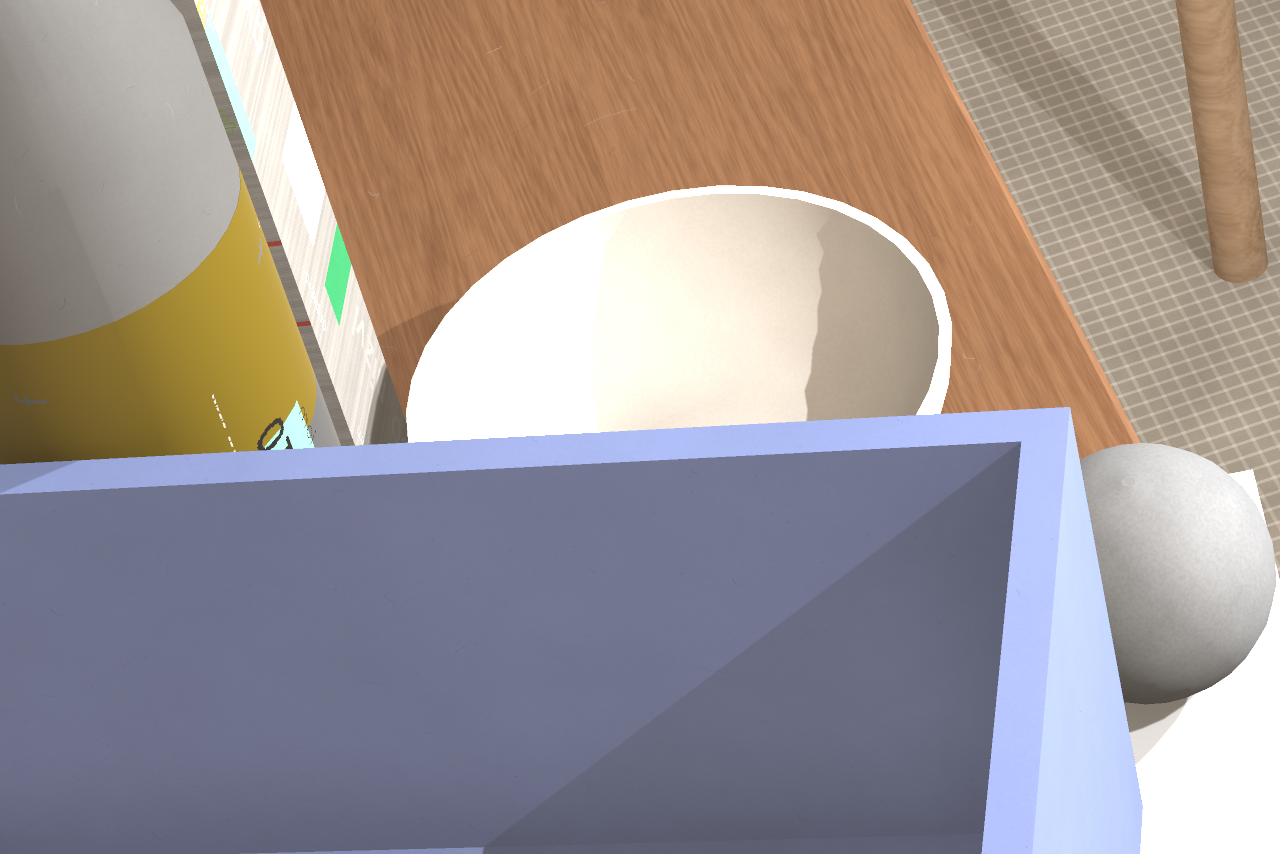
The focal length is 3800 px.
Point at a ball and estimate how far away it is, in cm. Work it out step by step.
Pixel: (1177, 568)
Opposite edges: (1165, 445), (1209, 687)
Size in the image = sqrt((1209 - 1165)^2 + (687 - 445)^2) = 246 px
Real size ≈ 5.3 cm
Distance from the camera = focal length * real size / size in the image = 3800 * 5.3 / 246 = 81.9 cm
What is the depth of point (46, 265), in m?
0.756
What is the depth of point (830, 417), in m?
0.919
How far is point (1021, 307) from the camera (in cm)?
94.4
